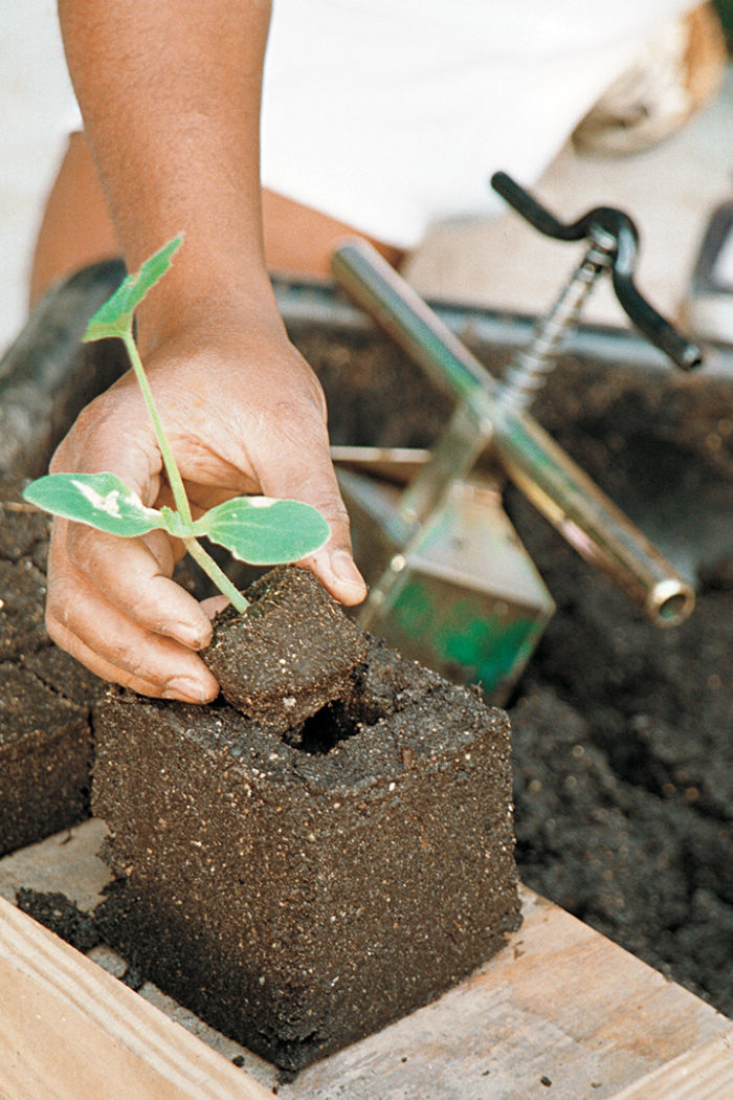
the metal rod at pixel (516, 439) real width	0.9 inches
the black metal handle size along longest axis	4.3 inches
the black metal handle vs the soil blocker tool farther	the soil blocker tool
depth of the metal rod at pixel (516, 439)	28.7 inches
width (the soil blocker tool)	8.7 inches
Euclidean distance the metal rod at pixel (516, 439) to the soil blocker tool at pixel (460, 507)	2.2 inches
